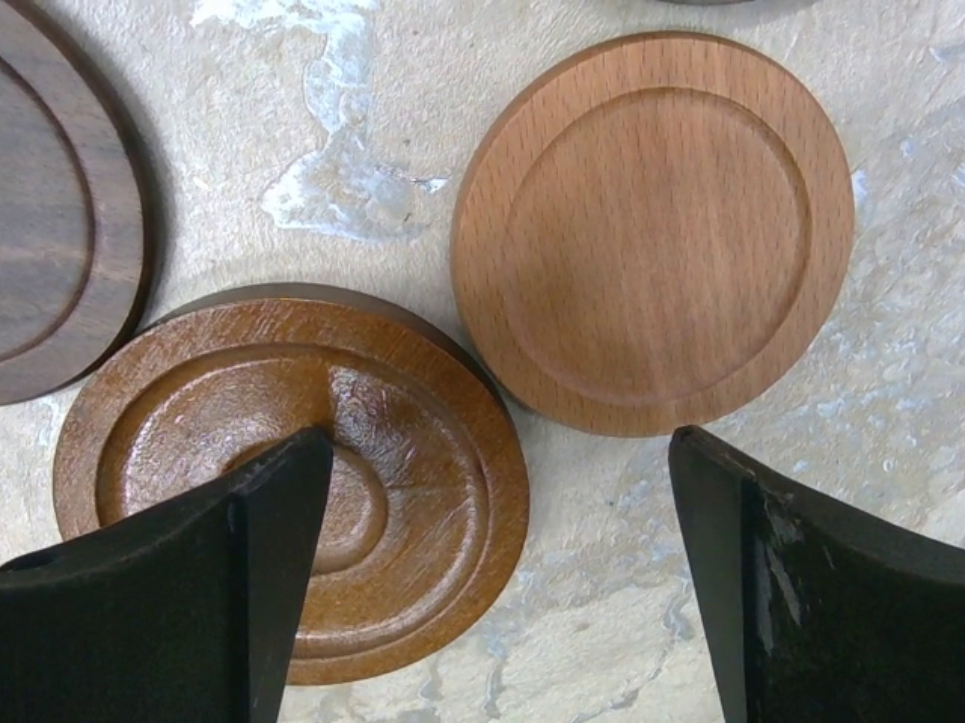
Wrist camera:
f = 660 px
- Does the extended centerline of the gripper come within 0.025 meters of the ringed reddish-brown coaster at (652, 240)? Answer in JSON.
- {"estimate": false}
- How much does the wrist need to advance for the fingertips to be even with the ringed reddish-brown coaster at (652, 240)? In metres, please. Answer in JSON.
- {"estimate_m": 0.031}
